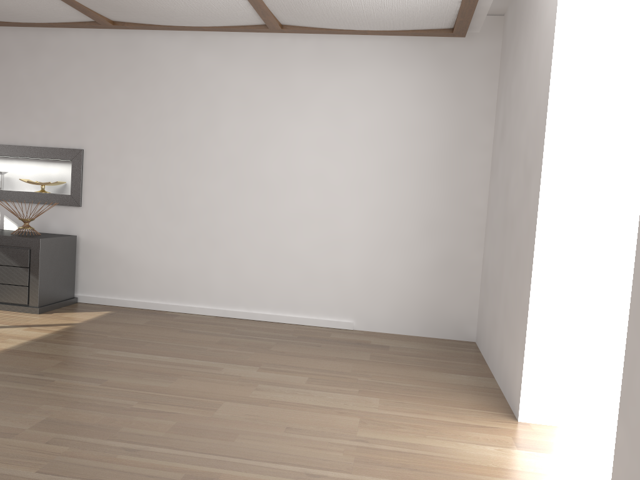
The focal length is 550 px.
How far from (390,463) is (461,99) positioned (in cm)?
307

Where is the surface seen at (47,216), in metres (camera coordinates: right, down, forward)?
(-2.46, -0.21, 5.01)

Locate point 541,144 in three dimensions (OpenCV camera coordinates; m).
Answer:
(1.12, -0.48, 2.79)

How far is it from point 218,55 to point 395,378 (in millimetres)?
3035

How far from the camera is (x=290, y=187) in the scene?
466cm

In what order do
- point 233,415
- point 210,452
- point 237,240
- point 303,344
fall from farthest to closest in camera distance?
1. point 237,240
2. point 303,344
3. point 233,415
4. point 210,452

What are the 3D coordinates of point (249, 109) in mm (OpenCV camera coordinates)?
(-598, -1104, 4674)

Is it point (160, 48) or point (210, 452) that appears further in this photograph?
point (160, 48)

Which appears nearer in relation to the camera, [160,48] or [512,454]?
[512,454]

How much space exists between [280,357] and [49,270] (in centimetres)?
221

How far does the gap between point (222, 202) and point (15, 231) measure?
187 cm

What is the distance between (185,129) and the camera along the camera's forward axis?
477 cm

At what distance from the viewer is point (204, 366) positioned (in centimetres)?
338

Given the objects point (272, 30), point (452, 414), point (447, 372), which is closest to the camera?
point (452, 414)

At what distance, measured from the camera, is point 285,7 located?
3787mm

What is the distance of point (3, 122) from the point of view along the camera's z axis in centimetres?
502

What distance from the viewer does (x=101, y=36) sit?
4.83 m

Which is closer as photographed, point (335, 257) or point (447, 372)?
point (447, 372)

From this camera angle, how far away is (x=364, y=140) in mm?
4546

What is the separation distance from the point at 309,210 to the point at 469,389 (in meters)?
2.02

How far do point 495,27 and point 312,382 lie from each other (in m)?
3.08

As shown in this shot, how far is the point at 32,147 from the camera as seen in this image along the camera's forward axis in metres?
4.97

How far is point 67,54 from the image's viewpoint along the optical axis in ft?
16.0
